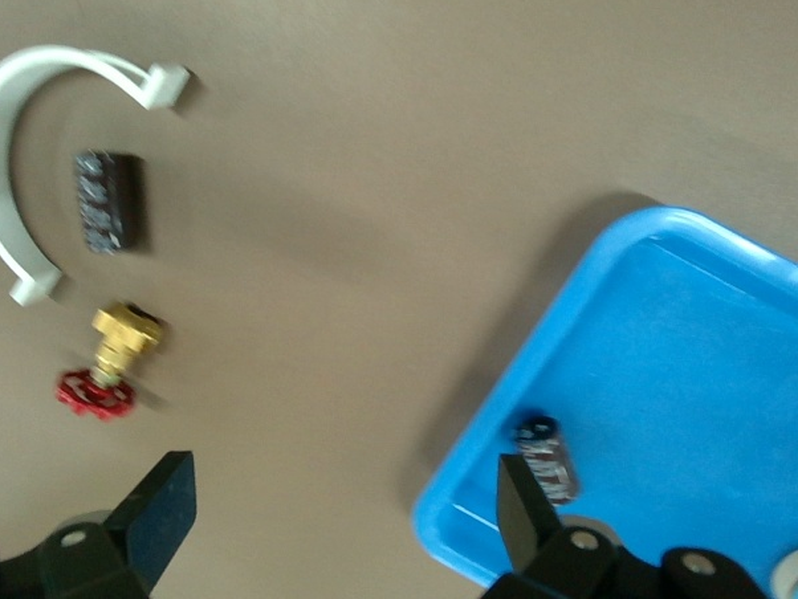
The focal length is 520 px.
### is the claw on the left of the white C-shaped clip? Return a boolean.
False

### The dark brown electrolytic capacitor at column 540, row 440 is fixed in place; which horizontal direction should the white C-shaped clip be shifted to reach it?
right

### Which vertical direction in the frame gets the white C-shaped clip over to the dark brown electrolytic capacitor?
down

